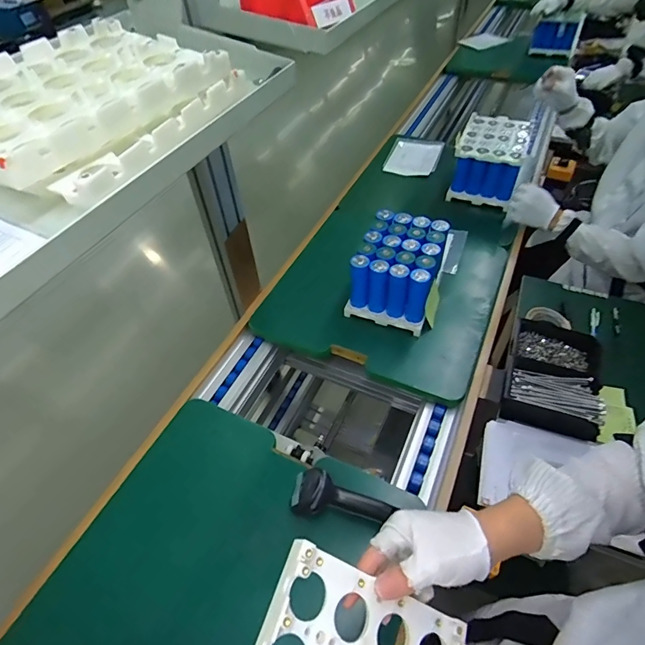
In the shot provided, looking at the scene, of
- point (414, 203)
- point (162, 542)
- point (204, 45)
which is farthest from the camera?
point (414, 203)

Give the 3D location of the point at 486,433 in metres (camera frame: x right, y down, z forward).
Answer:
(0.312, 0.211, 0.792)

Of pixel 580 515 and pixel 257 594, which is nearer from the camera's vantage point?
pixel 580 515

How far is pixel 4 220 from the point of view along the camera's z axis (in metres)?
0.33

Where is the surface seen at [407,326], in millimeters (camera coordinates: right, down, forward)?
(189, 10, 928)

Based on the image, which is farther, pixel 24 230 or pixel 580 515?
pixel 580 515

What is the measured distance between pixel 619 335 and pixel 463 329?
1.125ft

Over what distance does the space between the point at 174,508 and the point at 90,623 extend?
18.8 centimetres

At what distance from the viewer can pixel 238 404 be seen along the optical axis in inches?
36.52

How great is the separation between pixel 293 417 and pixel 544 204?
0.93m

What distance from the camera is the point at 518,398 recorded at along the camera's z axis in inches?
31.08

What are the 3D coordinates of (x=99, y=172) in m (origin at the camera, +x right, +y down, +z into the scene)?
(-0.170, -0.114, 0.317)

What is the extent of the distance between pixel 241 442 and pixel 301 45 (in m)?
0.67

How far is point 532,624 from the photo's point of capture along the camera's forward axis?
1.469ft

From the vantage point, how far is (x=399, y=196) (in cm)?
137.8

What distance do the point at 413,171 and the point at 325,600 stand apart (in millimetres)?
1295

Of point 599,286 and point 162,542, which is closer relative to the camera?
point 162,542

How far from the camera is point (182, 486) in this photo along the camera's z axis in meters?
0.77

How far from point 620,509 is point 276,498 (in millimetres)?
549

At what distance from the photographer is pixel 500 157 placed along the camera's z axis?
3.671ft

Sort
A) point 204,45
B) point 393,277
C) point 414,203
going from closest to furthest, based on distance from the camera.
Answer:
1. point 204,45
2. point 393,277
3. point 414,203

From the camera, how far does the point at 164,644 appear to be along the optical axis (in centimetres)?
63.5

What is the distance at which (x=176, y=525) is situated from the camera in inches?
28.95
